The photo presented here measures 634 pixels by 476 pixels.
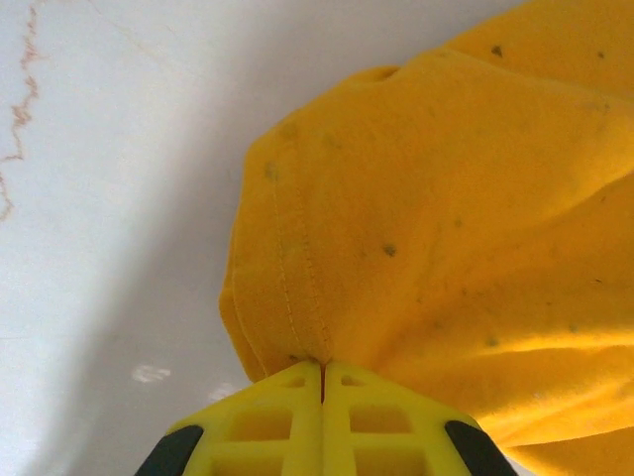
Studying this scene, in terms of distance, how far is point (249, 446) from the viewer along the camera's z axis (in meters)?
0.06

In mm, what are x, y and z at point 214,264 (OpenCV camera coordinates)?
(-41, 11, 157)

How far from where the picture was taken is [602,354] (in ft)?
0.50

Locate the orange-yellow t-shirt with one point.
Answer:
(436, 218)

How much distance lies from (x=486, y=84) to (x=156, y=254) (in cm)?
14.5

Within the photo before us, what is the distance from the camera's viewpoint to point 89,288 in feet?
0.50

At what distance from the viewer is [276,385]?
0.08 m

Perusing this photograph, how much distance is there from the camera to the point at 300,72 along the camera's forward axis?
157 mm

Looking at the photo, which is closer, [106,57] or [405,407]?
[405,407]

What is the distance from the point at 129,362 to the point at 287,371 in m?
0.10

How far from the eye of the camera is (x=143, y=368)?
156mm

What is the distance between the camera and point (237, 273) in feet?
0.36

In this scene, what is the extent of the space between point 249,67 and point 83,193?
8.1 cm

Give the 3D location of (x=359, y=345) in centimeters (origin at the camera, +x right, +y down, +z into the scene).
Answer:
(1.2, 3.1, 11.1)

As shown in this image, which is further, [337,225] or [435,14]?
[435,14]

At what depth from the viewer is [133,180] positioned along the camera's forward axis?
15.2 centimetres

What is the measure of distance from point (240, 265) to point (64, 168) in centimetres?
9.0

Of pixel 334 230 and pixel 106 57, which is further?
pixel 106 57
